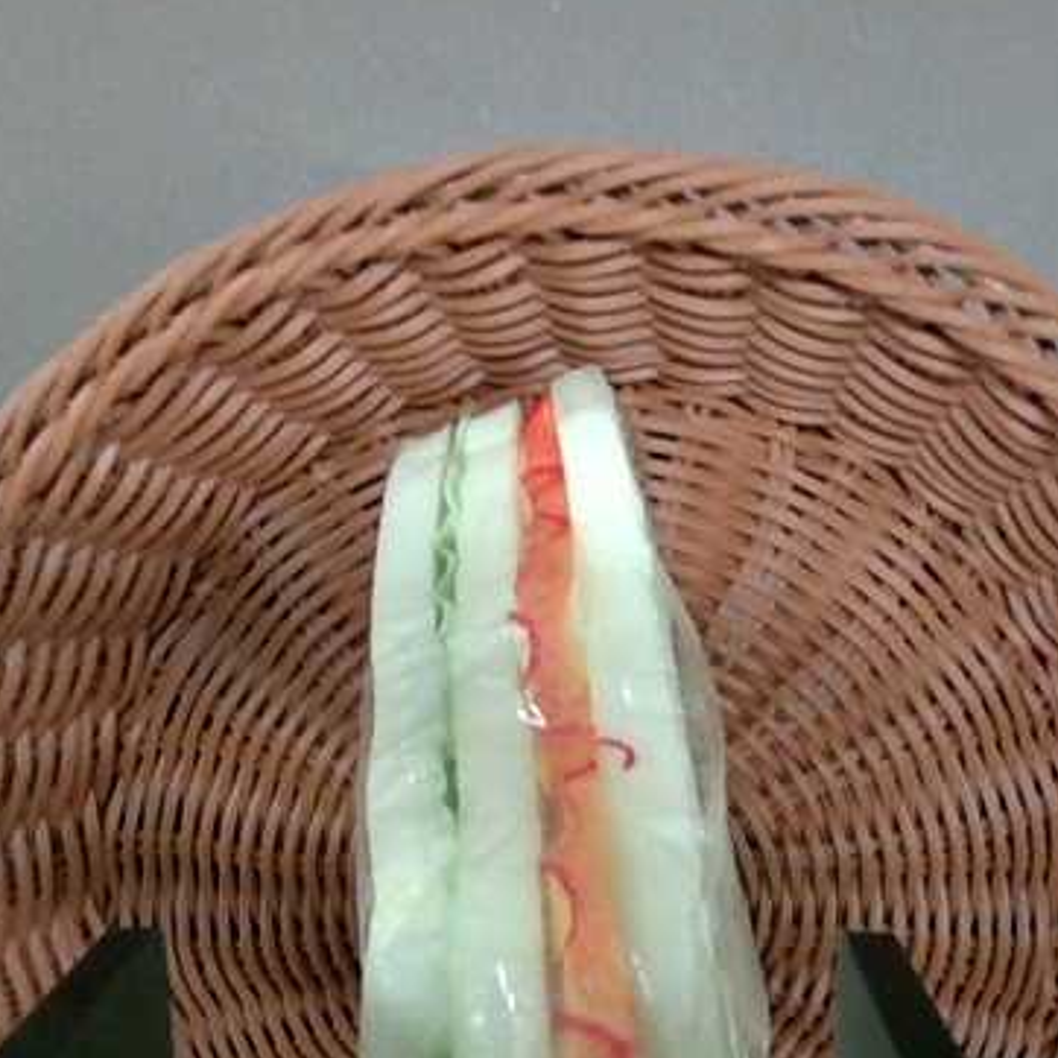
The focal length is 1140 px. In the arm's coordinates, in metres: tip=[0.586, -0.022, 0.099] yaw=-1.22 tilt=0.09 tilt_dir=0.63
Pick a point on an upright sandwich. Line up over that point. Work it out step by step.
Upright sandwich: pixel (545, 808)
Where the gripper would land: (511, 951)
Offset right in the image: about 0.006 m
Offset up in the image: about 0.021 m
Image right, in the arm's axes = (cos(yaw), sin(yaw)) = (cos(-1.22), sin(-1.22)) = (0.344, -0.939)
Image up, in the arm's axes = (-sin(yaw), cos(yaw)) = (0.939, 0.344)
Move = offset right * image right + offset up * image up = 0.006 * (0.344, -0.939) + 0.021 * (0.939, 0.344) = (0.022, 0.002) m
New position = tip + move = (0.586, -0.022) + (0.022, 0.002) = (0.608, -0.020) m
Distance to move = sqrt(0.022^2 + 0.002^2) = 0.022 m
Lined up already (within 0.02 m)? 0.022 >= 0.02, so no
